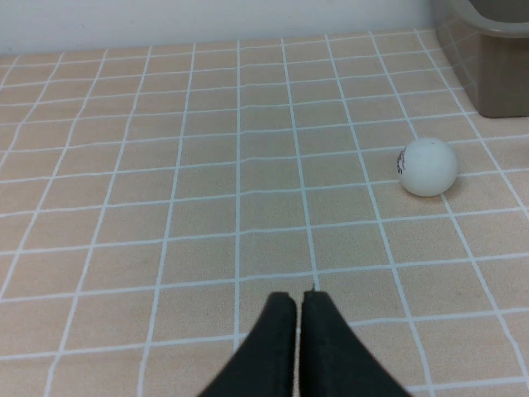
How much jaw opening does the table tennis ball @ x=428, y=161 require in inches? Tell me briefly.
The table tennis ball @ x=428, y=161: about 1.5 inches.
